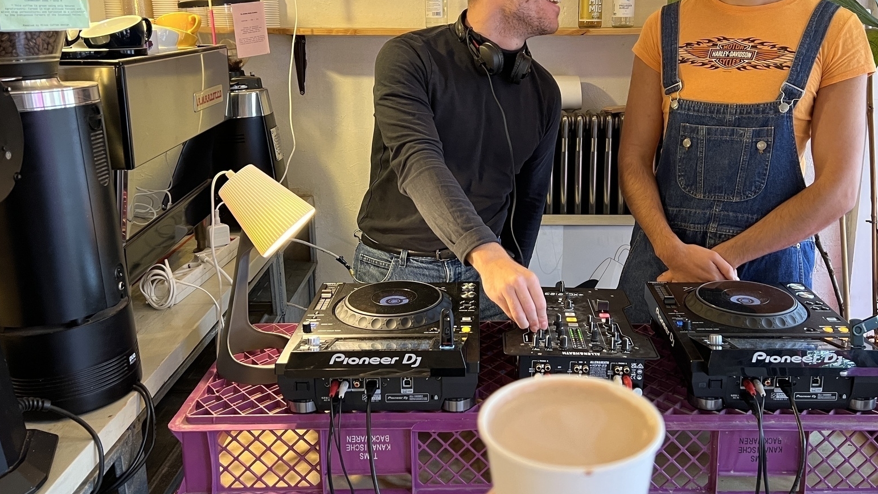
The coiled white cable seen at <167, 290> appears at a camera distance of 1.67 metres.
